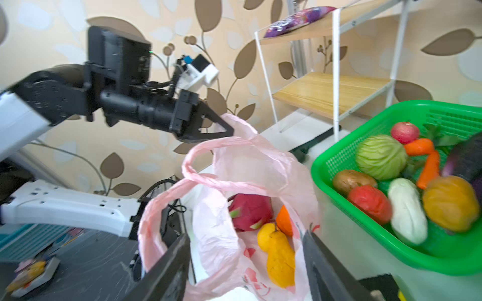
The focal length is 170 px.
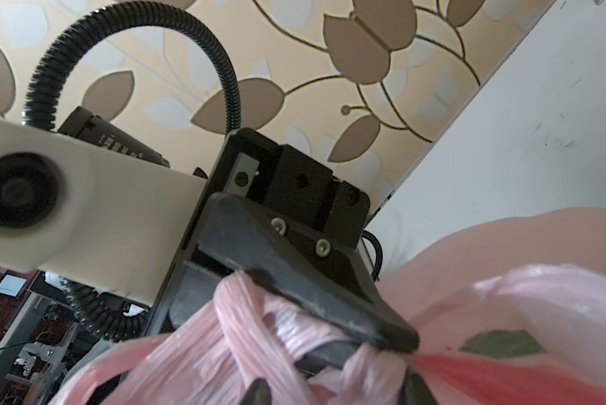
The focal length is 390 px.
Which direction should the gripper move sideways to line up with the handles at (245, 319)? left
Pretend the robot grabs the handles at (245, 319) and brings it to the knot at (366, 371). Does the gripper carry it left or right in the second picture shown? right
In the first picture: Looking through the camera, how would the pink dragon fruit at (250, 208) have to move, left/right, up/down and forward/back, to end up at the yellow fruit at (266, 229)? 0.035 m right, 0.036 m down and 0.015 m back
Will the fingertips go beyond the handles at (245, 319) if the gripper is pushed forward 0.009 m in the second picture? no
